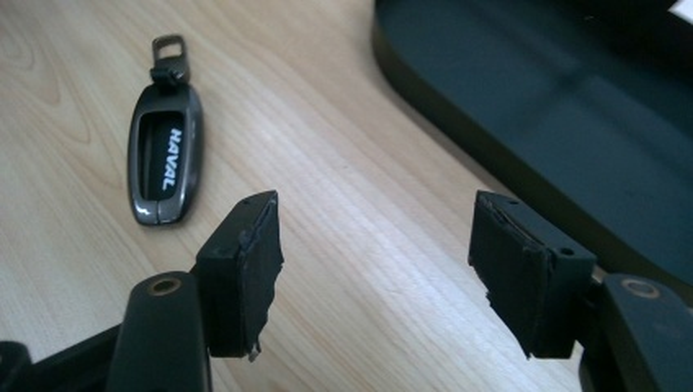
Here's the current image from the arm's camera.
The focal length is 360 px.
Less than 500 mm between the lens and the spot at pixel (40, 116)? (Y/N) Y
Judge whether the spot at pixel (304, 79) lies more than 100 mm away from the camera. (Y/N) Y
Kindly provide the distance between the spot at pixel (40, 116) and the spot at pixel (574, 218). Report lengths in millimeters. Looks like 319 mm.
